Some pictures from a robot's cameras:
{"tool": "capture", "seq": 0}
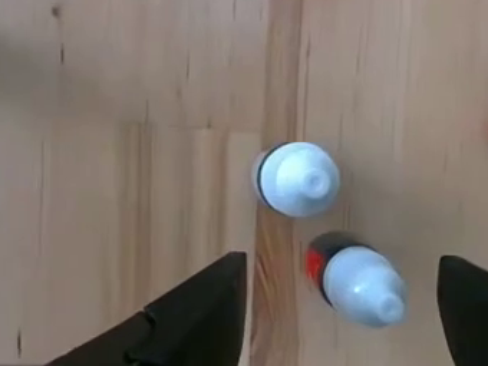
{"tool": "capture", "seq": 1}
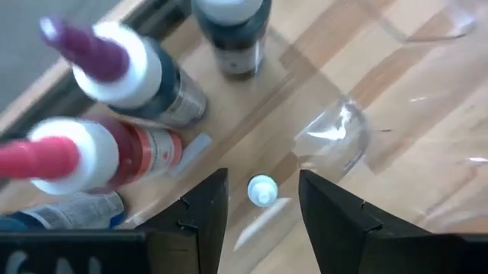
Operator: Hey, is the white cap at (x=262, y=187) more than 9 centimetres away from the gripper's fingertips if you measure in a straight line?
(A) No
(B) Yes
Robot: A
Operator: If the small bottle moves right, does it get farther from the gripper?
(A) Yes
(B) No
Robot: B
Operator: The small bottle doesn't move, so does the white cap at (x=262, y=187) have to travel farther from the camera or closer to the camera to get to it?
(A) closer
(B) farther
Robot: A
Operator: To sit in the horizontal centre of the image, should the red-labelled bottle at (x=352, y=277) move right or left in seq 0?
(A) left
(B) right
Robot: A
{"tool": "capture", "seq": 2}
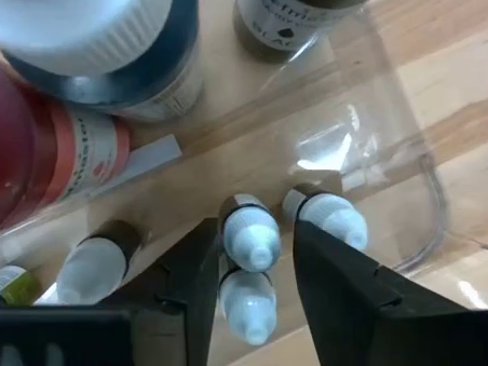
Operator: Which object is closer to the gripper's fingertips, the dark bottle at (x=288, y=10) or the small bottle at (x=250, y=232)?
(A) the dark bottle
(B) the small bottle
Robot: B
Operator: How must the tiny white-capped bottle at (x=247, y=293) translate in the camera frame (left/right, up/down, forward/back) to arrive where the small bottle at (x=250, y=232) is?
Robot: right: 0.1 centimetres, up: 1.8 centimetres and back: 0.1 centimetres
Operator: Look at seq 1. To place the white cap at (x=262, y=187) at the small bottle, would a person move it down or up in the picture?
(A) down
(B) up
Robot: B
